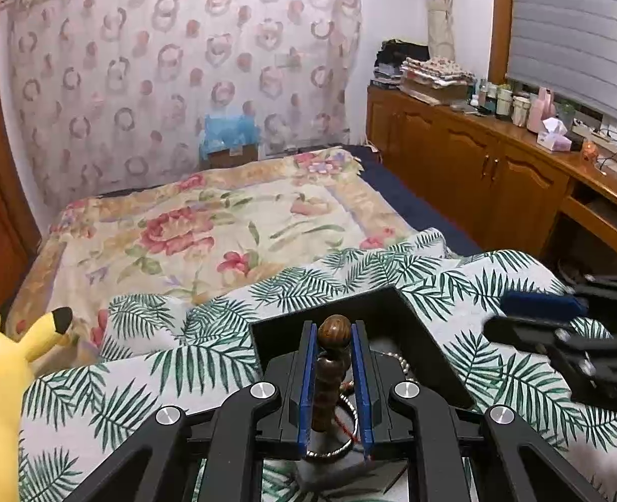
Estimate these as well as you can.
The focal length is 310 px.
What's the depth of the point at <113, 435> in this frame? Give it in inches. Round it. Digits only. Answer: 8
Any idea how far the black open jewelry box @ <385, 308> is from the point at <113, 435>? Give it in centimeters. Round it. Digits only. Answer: 27
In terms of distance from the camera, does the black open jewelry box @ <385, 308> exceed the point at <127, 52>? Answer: no
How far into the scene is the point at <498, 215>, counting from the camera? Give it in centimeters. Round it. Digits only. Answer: 122
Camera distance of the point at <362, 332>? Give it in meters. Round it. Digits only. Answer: 0.11
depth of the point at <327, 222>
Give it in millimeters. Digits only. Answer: 960
